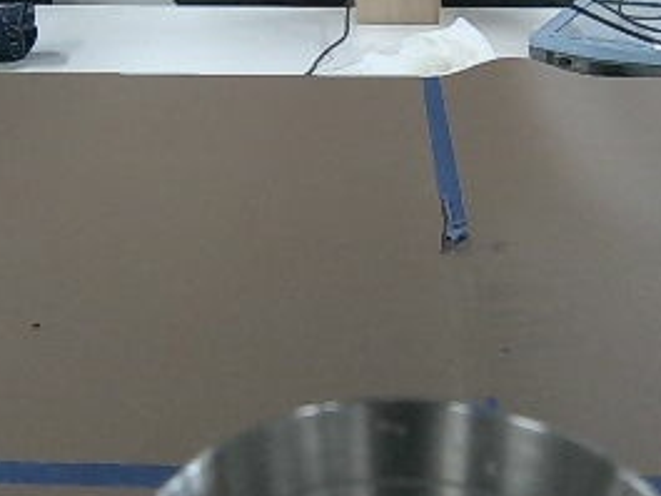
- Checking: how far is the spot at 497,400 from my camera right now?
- 34.9 cm
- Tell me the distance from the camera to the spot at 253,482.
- 11.9 cm
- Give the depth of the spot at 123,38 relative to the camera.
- 120.4 cm
